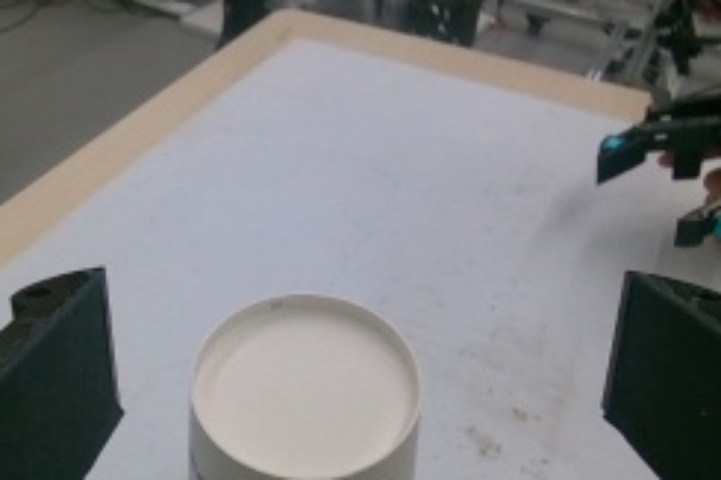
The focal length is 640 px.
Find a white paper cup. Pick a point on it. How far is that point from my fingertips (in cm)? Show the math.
Where the fingertips would meet: pixel (358, 339), depth ~ 11.4 cm
White paper cup: pixel (304, 399), depth ~ 14.6 cm
Forward = object depth - fingertip depth = 14.6 - 11.4 = 3.2 cm
Right of the fingertips ~ -0.9 cm
Down from the fingertips ~ 1.6 cm
Distance = sqrt(forward**2 + right**2 + down**2) = sqrt(3.2**2 + (-0.9)**2 + 1.6**2) = 3.7 cm
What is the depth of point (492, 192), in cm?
51.0
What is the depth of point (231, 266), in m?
0.437
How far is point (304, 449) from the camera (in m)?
0.137
